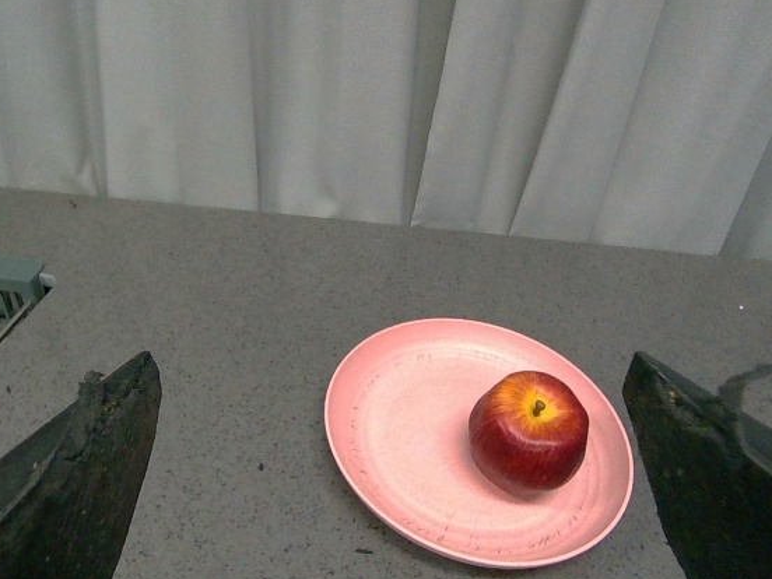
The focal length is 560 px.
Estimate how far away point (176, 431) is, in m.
0.434
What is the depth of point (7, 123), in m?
0.715
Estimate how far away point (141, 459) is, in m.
0.091
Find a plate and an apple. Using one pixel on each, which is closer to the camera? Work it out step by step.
Plate: pixel (402, 393), depth ≈ 47.3 cm
Apple: pixel (529, 421), depth ≈ 36.6 cm
Depths: 36.6 < 47.3
Closer: apple
